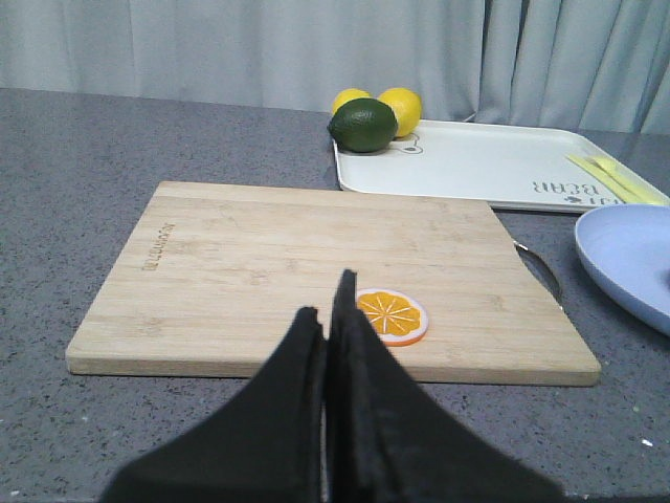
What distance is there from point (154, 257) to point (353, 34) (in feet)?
1.677

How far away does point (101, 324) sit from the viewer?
0.322 m

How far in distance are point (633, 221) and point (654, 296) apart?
0.362 ft

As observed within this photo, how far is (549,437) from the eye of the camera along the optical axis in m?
0.297

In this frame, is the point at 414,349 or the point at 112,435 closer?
the point at 112,435

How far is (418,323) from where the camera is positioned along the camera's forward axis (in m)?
0.344

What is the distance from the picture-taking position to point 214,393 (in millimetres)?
303

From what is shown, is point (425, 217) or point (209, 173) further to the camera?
point (209, 173)

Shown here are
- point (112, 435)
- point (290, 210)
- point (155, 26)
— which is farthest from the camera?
point (155, 26)

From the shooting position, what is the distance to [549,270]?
0.444 meters

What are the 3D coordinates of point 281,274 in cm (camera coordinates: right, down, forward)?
(-4.1, 3.4, 38.6)

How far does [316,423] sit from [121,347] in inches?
10.11

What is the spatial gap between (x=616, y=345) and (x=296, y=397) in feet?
1.200

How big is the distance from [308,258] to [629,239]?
0.320 meters

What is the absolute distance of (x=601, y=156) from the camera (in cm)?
70.6

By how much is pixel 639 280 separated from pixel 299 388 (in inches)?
17.88

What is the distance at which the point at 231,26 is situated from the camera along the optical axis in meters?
0.747

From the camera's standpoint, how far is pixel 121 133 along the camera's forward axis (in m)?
0.655

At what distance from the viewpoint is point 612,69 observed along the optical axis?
2.653 ft

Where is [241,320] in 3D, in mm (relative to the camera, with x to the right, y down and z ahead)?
(-62, 60, 337)

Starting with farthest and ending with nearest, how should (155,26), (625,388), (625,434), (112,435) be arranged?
1. (155,26)
2. (625,388)
3. (625,434)
4. (112,435)

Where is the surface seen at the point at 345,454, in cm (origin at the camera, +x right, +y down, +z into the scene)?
(0.2, 3.7, 8.5)

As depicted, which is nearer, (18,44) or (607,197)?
(607,197)
